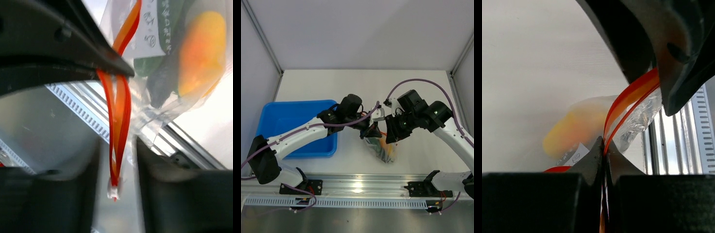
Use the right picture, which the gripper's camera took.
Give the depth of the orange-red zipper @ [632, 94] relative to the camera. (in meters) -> 0.135 meters
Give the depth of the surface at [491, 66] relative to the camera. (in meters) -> 0.374 meters
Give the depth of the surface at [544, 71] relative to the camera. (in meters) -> 0.382 meters
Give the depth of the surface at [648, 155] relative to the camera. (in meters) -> 0.356 meters
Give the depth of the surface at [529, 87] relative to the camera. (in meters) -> 0.370 meters
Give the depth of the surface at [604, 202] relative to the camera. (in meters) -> 0.091 meters
